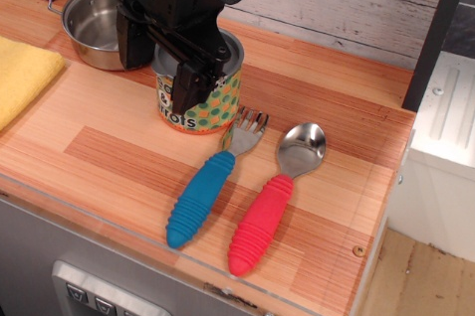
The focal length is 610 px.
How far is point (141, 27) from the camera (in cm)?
41.5
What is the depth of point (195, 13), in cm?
37.8
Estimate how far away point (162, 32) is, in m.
0.40
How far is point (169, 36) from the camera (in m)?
0.40
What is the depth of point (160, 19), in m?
0.38
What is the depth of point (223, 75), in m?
0.38
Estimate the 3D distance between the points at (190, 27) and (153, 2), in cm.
2.8
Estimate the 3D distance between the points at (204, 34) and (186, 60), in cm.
2.4
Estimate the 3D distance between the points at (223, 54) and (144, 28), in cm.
7.2
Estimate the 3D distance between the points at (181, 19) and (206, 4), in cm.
2.1
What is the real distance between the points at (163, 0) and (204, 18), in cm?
3.2
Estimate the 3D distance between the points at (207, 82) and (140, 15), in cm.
6.9
